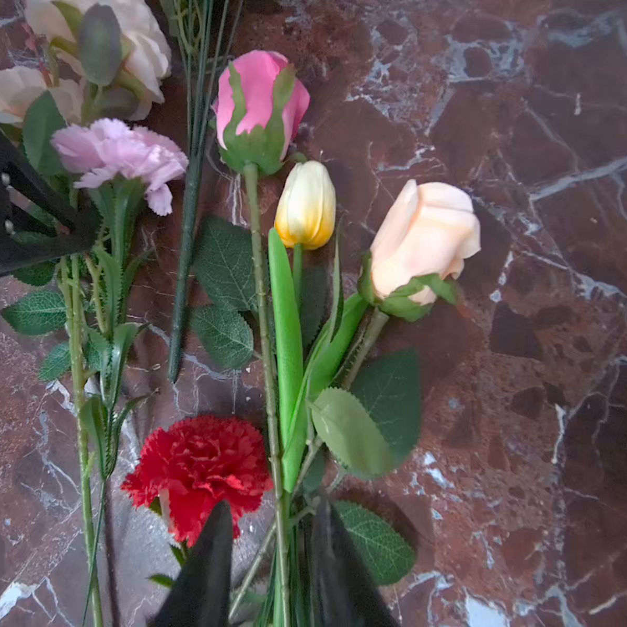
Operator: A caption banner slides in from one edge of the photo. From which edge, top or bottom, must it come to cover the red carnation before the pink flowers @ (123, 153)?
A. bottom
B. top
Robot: A
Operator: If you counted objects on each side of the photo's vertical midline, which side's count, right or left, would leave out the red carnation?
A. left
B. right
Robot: B
